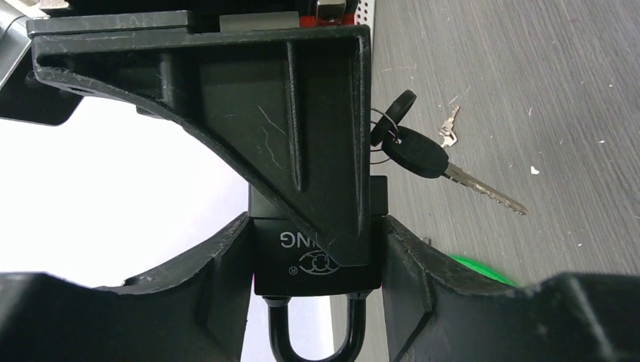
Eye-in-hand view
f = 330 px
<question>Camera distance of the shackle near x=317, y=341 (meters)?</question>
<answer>About 0.712 m.</answer>
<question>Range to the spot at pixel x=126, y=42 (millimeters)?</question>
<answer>About 94 mm.</answer>
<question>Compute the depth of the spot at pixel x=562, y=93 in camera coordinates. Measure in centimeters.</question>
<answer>About 32.0 cm.</answer>
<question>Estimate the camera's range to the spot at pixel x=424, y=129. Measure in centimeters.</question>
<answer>About 49.6 cm.</answer>
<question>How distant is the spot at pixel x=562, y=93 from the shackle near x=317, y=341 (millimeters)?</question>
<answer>About 636 mm.</answer>
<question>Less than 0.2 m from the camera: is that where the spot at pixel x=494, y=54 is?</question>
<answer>No.</answer>
